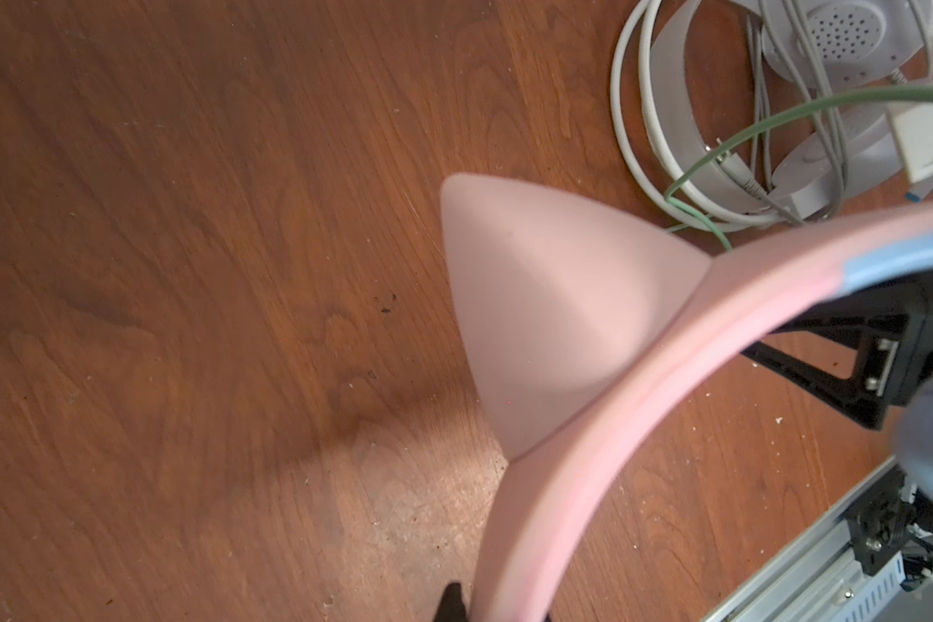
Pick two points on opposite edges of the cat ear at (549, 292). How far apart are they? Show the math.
True span ≈ 4.5 cm
Edge pixels: (447, 179), (621, 371)
Span in the image = √((621 − 447)² + (371 − 179)²) = 259 px
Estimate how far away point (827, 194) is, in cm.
30.0
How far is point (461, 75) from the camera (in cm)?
25.6
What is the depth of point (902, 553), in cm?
45.6
